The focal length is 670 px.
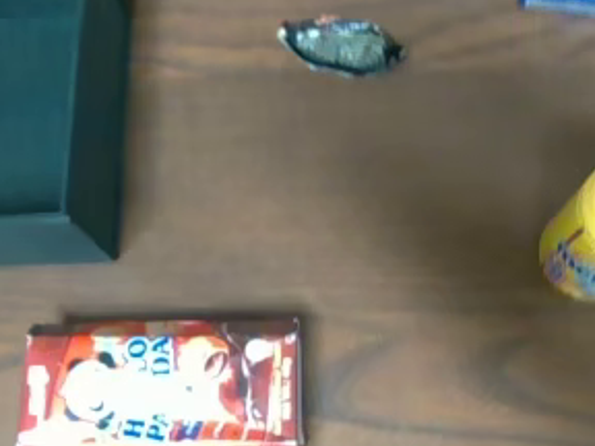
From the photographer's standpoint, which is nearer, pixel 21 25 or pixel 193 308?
pixel 193 308

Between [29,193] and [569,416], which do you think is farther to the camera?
[29,193]

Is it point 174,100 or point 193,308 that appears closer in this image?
point 193,308

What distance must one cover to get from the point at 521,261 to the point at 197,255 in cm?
19.3

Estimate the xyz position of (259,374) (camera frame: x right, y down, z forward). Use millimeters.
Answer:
(-19, 77, 335)

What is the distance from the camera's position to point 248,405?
1.084ft

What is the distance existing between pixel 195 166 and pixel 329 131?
0.088 m

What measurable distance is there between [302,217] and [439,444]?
0.153m

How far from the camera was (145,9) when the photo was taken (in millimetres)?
470

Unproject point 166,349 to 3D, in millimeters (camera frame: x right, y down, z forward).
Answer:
(-67, 65, 340)

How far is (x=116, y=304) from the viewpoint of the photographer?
39.6 cm

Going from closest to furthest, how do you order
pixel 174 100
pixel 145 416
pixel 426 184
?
pixel 145 416 < pixel 426 184 < pixel 174 100

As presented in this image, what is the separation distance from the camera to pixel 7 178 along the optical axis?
422mm

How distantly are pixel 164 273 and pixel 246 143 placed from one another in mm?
98

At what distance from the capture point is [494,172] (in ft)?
1.365

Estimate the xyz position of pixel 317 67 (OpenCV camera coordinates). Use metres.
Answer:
(0.013, -0.101, 0.441)

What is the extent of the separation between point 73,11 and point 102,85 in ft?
0.306

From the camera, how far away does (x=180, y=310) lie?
393 millimetres

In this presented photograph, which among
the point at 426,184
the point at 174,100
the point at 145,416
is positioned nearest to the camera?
the point at 145,416

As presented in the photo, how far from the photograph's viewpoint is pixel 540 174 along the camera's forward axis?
1.359 ft

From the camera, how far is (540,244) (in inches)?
15.61

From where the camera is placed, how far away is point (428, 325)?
0.384 meters

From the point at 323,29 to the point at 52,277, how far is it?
226 millimetres
